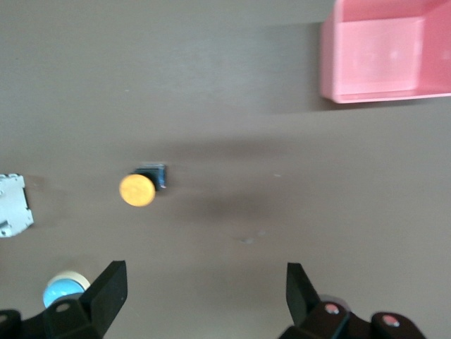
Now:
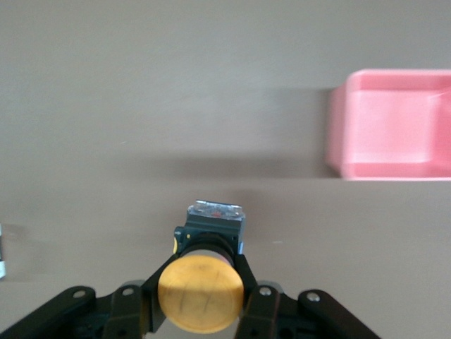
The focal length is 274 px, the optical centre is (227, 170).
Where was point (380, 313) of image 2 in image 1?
[375, 233]
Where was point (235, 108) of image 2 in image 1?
[230, 48]
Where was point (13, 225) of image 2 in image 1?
[34, 176]
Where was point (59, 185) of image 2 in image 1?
[72, 135]
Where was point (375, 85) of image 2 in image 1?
[361, 12]
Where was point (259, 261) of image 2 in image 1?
[263, 193]
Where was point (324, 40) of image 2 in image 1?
out of view
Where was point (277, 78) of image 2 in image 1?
[268, 15]
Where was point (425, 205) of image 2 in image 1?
[413, 130]
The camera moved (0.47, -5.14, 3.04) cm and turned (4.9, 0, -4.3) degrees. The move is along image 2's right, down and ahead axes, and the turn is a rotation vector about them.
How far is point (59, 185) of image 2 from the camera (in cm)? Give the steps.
Match in image 1: (72, 135)
Lens distortion: small
With the camera's turn undone = (72, 135) rotated by (-4.9, 0, 4.3) degrees = (76, 147)
Parallax in y = 147 − 185 = -38 px
Pixels from centre = 147 − 170 = -23 px
Depth = (focal length × move down − pixels from centre × move ahead) / parallax = (274 × (-5.14) − (-23) × 3.04) / (-38) = (-1408.36 − (-69.92)) / (-38) = -1338.44 / (-38) = 35.2 cm
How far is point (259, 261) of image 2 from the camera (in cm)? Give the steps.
Match in image 1: (263, 193)
Lens distortion: small
With the camera's turn undone = (263, 193) rotated by (-4.9, 0, 4.3) degrees = (261, 219)
Parallax in y = 219 − 261 = -42 px
Pixels from centre = 219 − 170 = 49 px
Depth = (focal length × move down − pixels from centre × move ahead) / parallax = (274 × (-5.14) − 49 × 3.04) / (-42) = (-1408.36 − 148.96) / (-42) = -1557.32 / (-42) = 37.1 cm
